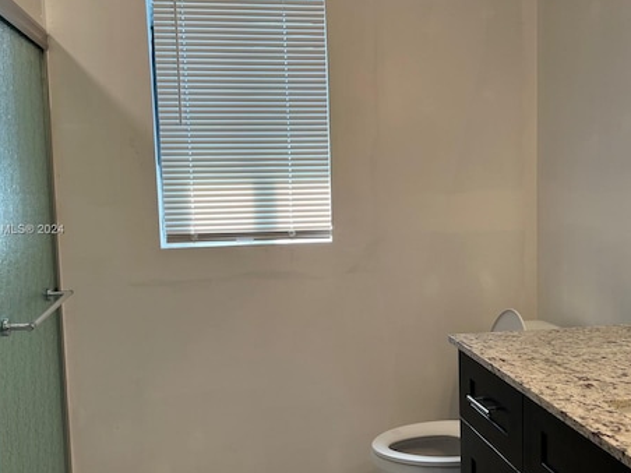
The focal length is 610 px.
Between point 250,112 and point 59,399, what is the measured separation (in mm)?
1318

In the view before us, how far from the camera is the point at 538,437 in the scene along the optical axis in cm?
128

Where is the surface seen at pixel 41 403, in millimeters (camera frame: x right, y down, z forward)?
(-922, 563, 2077)

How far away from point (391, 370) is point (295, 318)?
0.47 m

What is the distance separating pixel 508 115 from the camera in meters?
2.54

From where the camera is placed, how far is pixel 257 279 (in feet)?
8.09

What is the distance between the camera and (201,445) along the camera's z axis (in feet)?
8.18

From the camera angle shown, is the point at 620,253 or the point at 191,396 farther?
the point at 191,396

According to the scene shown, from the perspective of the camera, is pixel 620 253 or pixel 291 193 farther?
pixel 291 193

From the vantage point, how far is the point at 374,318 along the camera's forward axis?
2.55 m

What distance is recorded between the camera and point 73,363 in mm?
2402

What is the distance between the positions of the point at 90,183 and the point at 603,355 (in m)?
1.86

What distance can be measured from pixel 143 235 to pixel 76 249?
0.26 meters

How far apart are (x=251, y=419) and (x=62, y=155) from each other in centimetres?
128

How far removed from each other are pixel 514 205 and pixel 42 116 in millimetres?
1898

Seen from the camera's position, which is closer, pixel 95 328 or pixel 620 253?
pixel 620 253

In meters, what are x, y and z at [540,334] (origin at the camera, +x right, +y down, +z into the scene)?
(0.65, 0.28, 1.74)

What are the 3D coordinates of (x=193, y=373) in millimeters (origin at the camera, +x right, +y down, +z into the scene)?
(-490, 549, 2464)

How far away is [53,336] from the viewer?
2.27 metres

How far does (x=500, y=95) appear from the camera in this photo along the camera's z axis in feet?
8.28

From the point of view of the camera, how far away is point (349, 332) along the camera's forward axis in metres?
2.54
